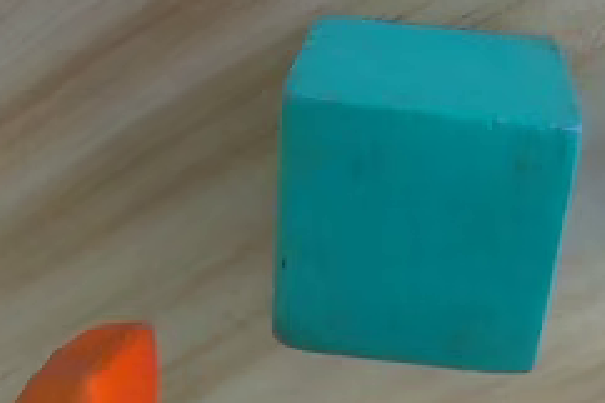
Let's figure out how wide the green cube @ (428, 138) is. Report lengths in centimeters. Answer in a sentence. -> The green cube @ (428, 138) has a width of 3.9 centimeters.
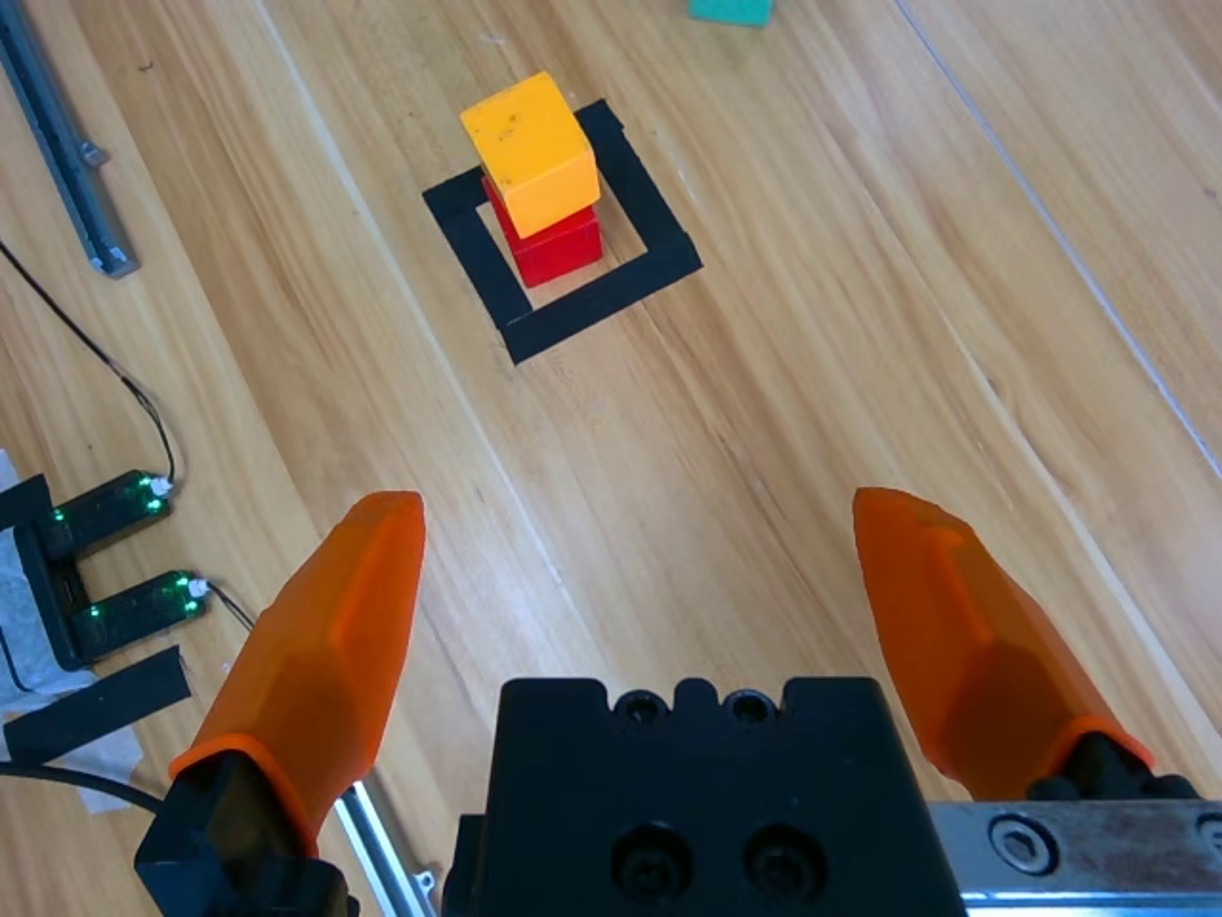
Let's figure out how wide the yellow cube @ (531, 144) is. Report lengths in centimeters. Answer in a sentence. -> The yellow cube @ (531, 144) has a width of 3.9 centimeters.
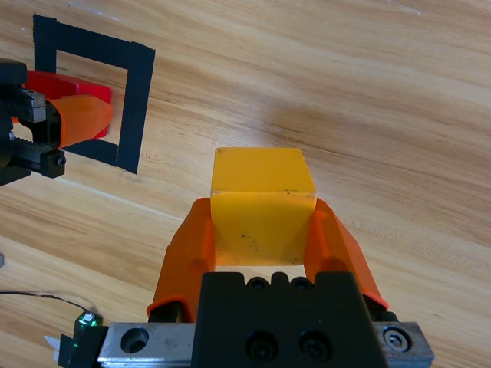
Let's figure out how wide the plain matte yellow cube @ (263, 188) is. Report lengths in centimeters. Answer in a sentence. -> The plain matte yellow cube @ (263, 188) has a width of 4.1 centimeters.
